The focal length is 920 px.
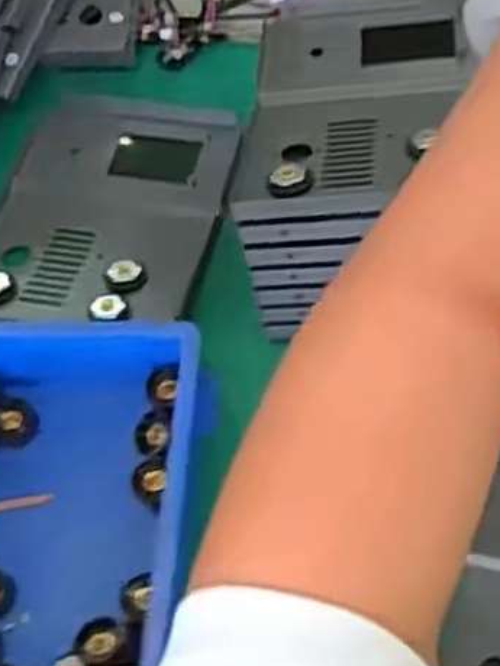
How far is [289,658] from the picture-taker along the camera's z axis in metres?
0.23

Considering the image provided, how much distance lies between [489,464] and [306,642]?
0.07 metres

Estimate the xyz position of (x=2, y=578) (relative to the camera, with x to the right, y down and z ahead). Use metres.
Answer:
(-0.156, 0.156, 0.628)

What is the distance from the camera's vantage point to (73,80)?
82.2 centimetres

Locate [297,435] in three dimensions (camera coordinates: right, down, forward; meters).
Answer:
(0.013, 0.026, 0.241)

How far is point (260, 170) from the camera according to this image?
62.4 centimetres

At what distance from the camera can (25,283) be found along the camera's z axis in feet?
2.39

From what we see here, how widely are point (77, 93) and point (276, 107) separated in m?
0.23

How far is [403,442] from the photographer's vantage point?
23.5 cm

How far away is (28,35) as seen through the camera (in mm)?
788

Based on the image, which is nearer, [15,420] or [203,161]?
[15,420]

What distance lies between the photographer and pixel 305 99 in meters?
0.66

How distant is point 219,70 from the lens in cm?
81.6

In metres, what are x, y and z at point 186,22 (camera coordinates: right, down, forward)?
(-0.057, -0.281, 0.833)

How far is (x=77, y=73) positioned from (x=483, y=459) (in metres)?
0.66

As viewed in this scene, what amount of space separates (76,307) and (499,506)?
33.9cm

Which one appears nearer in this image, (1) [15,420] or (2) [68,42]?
(1) [15,420]

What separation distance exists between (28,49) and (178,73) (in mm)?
126

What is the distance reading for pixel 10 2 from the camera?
2.498ft
